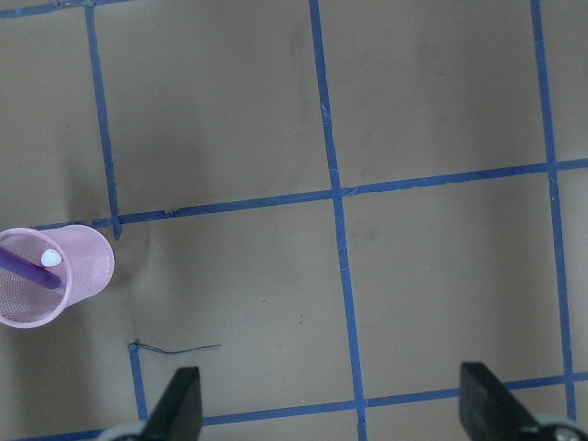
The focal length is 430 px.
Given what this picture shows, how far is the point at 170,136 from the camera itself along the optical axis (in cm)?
47.0

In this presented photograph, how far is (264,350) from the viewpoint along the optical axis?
1.581 feet

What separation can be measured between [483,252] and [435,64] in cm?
21.3

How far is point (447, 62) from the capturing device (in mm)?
465

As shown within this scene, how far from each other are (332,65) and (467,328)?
32.8 cm

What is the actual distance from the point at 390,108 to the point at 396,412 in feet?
1.119

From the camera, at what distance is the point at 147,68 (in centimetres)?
46.7

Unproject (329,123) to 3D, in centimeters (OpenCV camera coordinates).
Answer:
(3.7, -10.6, 46.9)

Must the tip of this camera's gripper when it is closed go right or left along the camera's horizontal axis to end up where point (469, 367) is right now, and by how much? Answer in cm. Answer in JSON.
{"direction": "right", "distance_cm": 4.5}

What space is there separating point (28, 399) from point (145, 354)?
14.6 cm

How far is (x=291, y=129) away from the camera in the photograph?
1.540 feet

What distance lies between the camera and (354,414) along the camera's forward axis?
0.485 m

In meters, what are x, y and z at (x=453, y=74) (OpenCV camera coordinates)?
(0.172, -0.159, 0.465)

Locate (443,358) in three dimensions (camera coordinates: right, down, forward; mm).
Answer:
(166, 156, 481)

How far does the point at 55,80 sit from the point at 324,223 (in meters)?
0.335

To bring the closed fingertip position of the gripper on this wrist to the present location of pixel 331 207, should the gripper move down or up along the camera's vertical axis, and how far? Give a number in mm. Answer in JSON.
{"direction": "up", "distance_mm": 72}

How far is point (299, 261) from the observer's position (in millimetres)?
477

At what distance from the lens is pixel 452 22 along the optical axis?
0.463 m

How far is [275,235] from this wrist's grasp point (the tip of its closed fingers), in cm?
32.0

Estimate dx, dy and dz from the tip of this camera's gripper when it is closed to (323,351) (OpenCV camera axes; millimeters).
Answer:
(20, 90, 321)

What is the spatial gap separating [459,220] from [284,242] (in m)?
0.196

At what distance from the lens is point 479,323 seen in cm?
47.9
